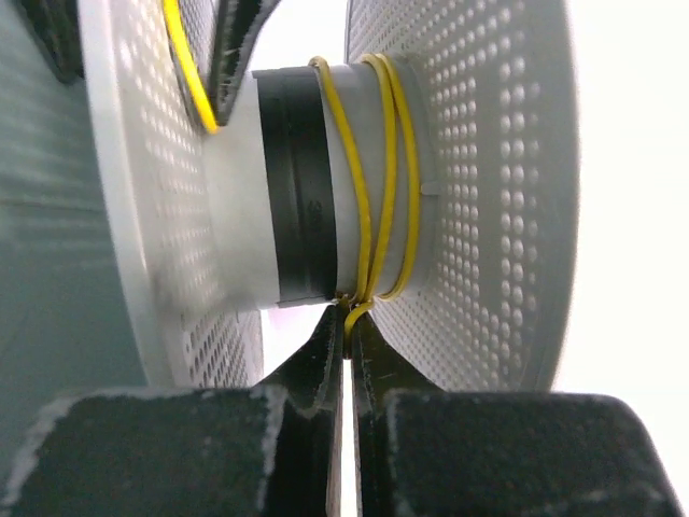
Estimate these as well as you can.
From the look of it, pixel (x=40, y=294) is eight centimetres from the camera.
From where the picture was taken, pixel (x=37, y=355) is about eight centimetres away.
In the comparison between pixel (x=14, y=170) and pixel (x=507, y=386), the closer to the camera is pixel (x=14, y=170).
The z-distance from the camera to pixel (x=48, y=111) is nine centimetres.
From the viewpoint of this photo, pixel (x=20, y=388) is eight centimetres away.
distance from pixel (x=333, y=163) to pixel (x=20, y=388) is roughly nine centimetres
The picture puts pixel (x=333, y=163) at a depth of twelve centimetres.
